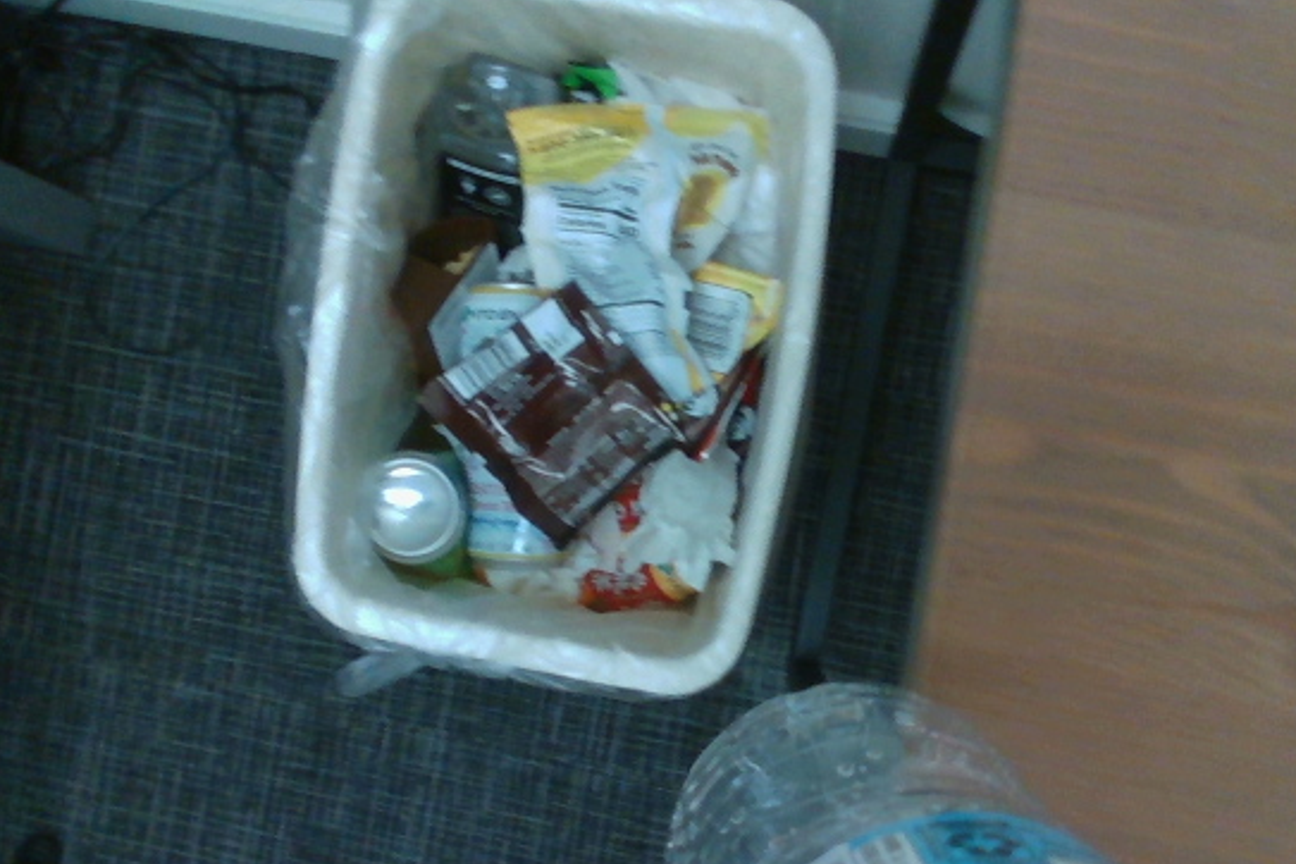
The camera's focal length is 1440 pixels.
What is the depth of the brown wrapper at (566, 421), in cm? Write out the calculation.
True size: about 9.5 cm
Edge pixels: (495, 339), (622, 485)
Size in the image = sqrt((622 - 495)^2 + (485 - 339)^2) = 194 px
Distance = focal length * true size / size in the image = 1440 * 9.5 / 194 = 70.5 cm
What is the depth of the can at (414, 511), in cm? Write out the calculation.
True size: about 5.9 cm
Edge pixels: (414, 452), (414, 571)
Size in the image = 571 - 452 = 119 px
Distance = focal length * true size / size in the image = 1440 * 5.9 / 119 = 71.4 cm
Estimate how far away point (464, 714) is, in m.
1.041
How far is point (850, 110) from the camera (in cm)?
93.4
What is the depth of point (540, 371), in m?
0.707
